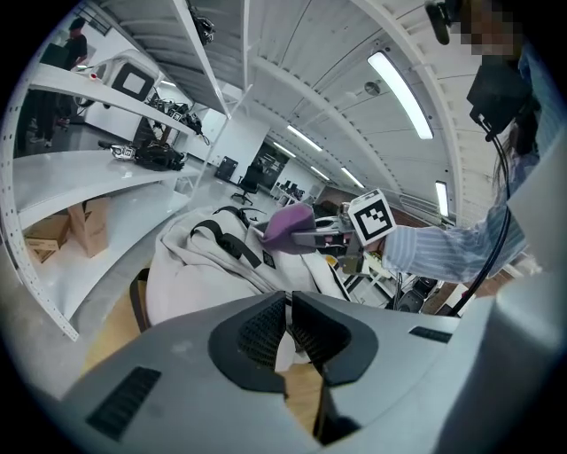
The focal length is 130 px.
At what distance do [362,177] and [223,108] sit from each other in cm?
475.7

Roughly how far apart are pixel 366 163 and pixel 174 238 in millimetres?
4492

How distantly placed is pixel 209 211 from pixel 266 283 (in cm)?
22.0

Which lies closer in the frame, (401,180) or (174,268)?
(174,268)

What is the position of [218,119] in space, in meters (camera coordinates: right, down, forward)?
(-2.527, -4.045, 3.916)

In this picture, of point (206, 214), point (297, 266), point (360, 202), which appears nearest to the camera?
point (360, 202)

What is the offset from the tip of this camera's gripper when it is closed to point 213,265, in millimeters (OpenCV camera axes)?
(-94, -7, 35)

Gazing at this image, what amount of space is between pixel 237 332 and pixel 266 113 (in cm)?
522.5

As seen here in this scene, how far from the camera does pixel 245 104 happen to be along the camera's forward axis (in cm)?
336.0

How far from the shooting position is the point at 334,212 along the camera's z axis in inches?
81.70

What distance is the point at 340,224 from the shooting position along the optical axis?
0.792ft

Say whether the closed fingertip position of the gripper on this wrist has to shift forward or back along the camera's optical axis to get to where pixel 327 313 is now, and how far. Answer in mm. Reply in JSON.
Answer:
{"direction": "back", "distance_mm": 45}

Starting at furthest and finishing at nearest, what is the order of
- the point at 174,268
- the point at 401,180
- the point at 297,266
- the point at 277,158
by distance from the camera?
the point at 277,158 → the point at 401,180 → the point at 297,266 → the point at 174,268

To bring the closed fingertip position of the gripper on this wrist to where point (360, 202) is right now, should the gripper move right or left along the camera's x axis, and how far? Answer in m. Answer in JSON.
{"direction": "right", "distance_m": 0.112}

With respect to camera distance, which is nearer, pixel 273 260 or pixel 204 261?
pixel 204 261

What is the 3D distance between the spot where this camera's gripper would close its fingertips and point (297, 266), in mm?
224

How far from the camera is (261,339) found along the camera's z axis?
0.069 m

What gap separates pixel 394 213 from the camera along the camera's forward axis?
376.4 cm

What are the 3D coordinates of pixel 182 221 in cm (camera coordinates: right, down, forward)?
(-17.3, -1.0, 19.1)

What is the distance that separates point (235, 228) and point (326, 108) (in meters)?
3.079

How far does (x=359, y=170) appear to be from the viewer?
4089 millimetres

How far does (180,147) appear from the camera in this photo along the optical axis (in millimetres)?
1423

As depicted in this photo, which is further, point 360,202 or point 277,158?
point 277,158

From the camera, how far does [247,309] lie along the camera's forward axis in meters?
0.072

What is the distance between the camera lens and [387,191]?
3.762 m

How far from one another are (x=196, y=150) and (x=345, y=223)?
5.997m

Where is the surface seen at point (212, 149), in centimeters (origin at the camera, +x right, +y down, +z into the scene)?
(-100.0, -105.6, 154.2)
